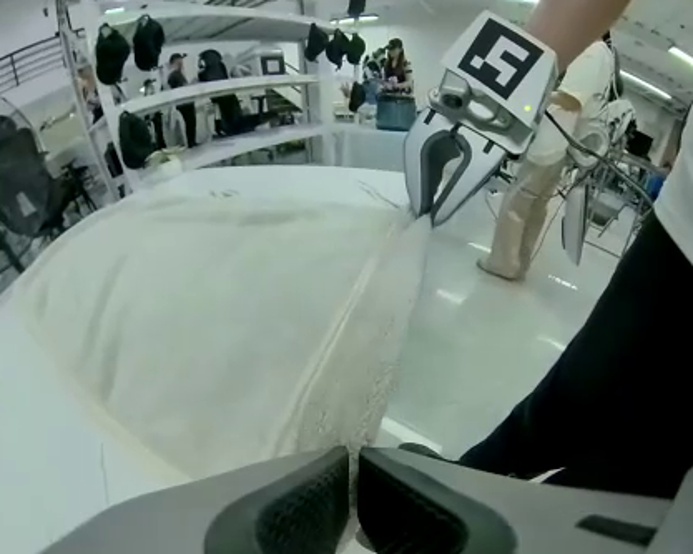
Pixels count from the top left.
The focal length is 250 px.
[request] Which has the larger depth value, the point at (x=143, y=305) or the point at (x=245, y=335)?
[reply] the point at (x=143, y=305)
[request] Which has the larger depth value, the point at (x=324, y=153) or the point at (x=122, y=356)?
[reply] the point at (x=324, y=153)
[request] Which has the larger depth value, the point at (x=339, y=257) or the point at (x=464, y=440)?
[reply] the point at (x=464, y=440)
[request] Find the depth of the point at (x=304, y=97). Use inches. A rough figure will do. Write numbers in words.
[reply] ninety-five inches
